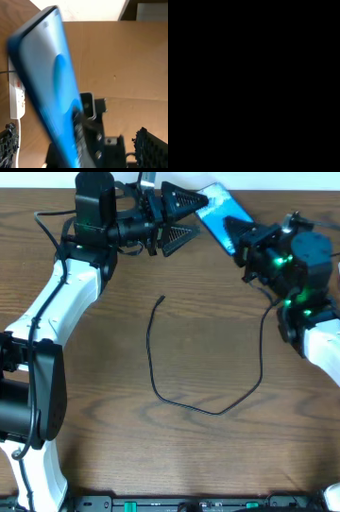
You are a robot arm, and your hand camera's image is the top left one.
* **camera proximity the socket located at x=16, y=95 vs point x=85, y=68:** socket located at x=16, y=95
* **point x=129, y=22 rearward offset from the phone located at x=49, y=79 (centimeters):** 69.2
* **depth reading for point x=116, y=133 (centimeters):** 86.0
